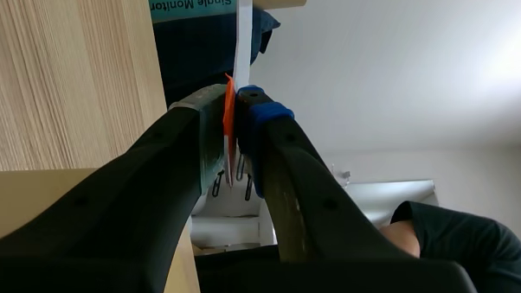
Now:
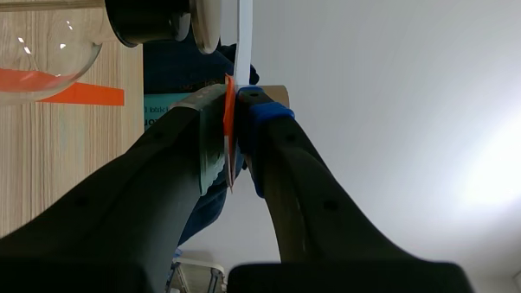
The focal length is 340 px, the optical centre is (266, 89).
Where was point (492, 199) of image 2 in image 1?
[517, 75]
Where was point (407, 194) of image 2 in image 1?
[429, 74]
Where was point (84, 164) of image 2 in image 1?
[86, 50]
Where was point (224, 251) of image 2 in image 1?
hidden
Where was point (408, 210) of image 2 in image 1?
[430, 89]
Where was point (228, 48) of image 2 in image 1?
out of view
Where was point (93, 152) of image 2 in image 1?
[95, 37]
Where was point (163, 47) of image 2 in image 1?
out of view
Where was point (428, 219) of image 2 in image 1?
[449, 97]
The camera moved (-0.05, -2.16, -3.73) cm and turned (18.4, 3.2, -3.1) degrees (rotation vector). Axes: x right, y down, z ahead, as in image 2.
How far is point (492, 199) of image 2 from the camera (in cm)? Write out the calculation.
Same point in image 1: (517, 75)
Lens distortion: small
Corrected for the turn = (517, 75) rotated by (-18.4, -3.2, 3.1) degrees = (497, 199)
Disparity in x = 497 - 492 = 5 px, too small to triangulate
Depth: about 158.1 cm
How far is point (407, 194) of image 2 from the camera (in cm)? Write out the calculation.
Same point in image 1: (429, 74)
Lens distortion: small
Corrected for the turn = (429, 74) rotated by (-18.4, -3.2, 3.1) degrees = (410, 193)
Disparity in x = 410 - 407 = 3 px, too small to triangulate
Depth: about 156.0 cm
